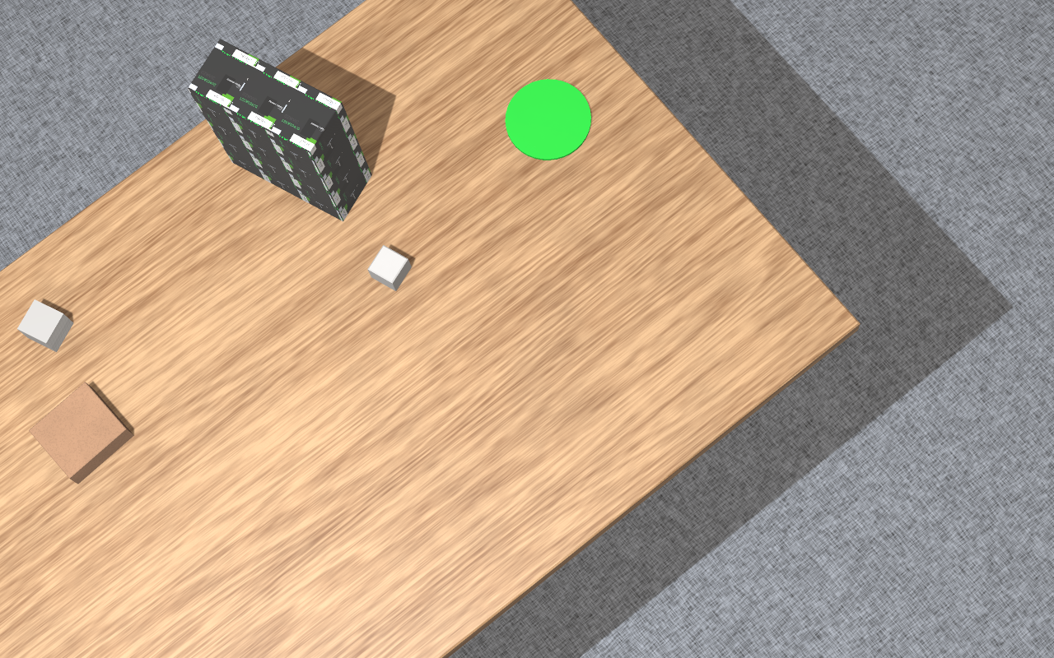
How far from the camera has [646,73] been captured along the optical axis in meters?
3.122

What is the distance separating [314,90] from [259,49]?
131.3 centimetres

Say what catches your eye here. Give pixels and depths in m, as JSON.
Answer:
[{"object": "block", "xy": [45, 326], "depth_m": 2.047}, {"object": "box", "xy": [282, 129], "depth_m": 1.901}]

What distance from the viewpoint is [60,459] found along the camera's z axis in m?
2.009

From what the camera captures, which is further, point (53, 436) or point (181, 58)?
point (181, 58)

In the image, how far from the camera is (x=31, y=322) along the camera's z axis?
2.049 m

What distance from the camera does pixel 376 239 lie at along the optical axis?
6.852 ft

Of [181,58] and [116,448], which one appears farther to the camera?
[181,58]

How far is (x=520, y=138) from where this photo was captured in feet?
6.909

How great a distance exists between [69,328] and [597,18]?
134.6 centimetres

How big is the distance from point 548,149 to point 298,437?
424mm

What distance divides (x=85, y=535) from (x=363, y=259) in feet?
1.387

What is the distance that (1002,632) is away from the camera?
111.62 inches

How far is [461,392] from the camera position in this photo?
2034 millimetres

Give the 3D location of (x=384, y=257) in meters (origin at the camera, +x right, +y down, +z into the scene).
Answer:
(-0.155, -0.078, 2.048)

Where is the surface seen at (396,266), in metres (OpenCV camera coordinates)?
(-0.142, -0.067, 2.044)

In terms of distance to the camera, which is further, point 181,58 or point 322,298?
point 181,58

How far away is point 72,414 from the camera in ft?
6.634
